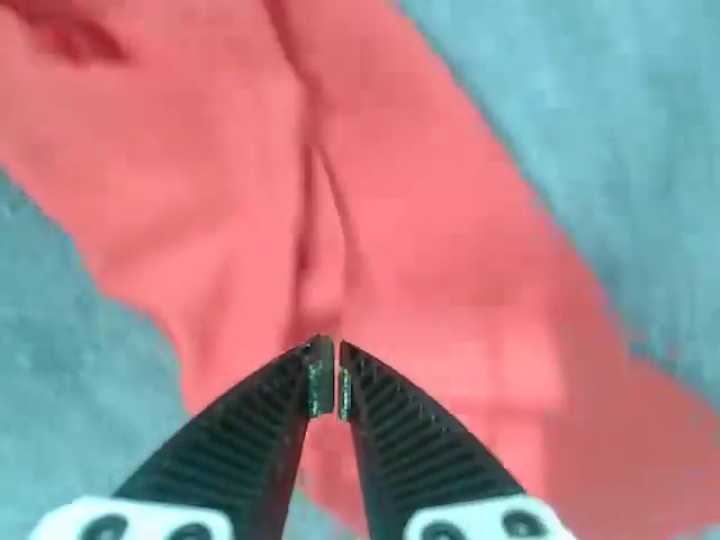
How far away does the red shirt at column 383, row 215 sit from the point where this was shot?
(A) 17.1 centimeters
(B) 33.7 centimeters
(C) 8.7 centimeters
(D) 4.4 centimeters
A
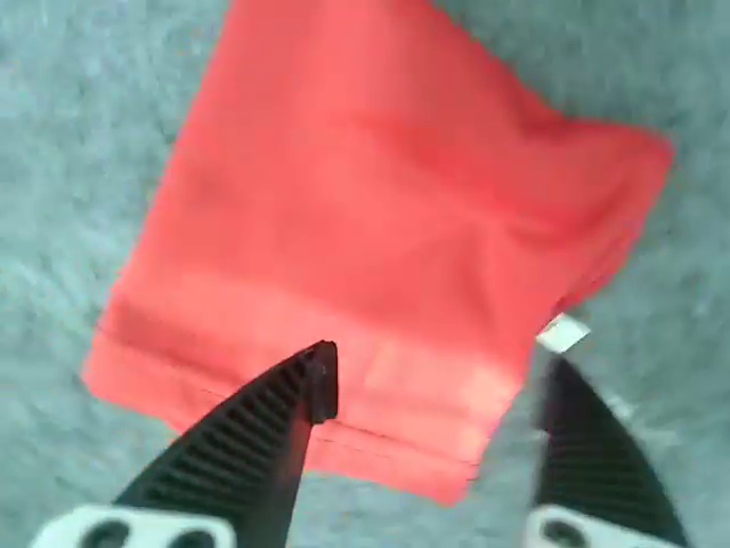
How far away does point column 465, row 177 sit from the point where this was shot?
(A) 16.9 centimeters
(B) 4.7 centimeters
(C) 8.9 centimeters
A
